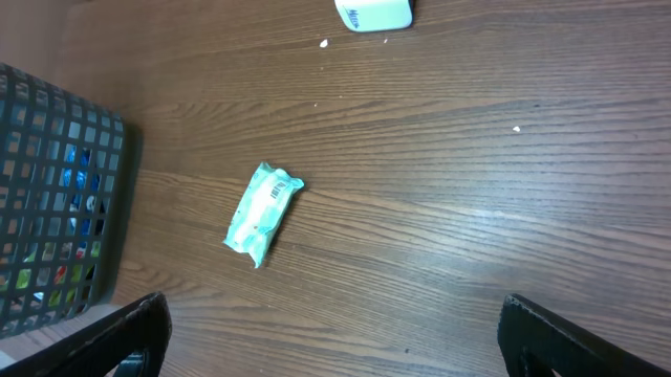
Along the gripper's pointing direction, the teal packet located at (271, 190) lies ahead of the fingertips by 32.6 cm.
Relative to the jaws, the side-to-side position of the teal packet located at (271, 190) is 8.2 cm left.
